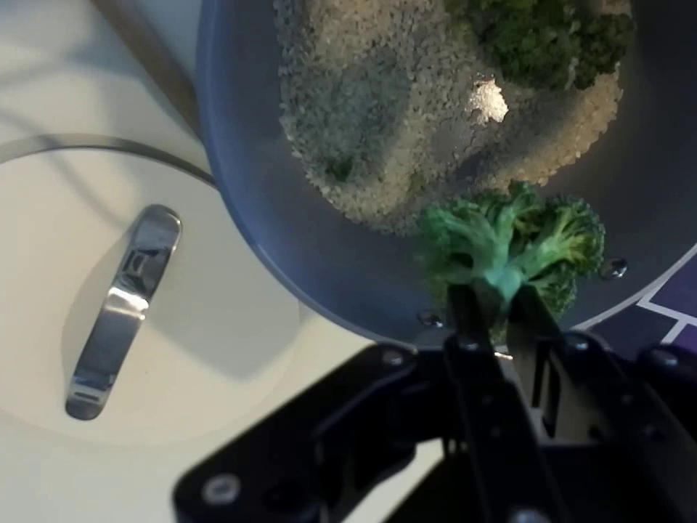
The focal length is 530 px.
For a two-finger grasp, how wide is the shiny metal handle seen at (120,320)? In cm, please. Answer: 2.3 cm, roughly.
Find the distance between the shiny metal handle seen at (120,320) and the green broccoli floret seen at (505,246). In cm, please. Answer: Looks like 22.7 cm.
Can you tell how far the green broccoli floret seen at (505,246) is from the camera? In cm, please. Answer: Depth: 17.1 cm.
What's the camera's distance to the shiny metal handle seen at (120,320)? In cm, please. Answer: Close to 29.5 cm.
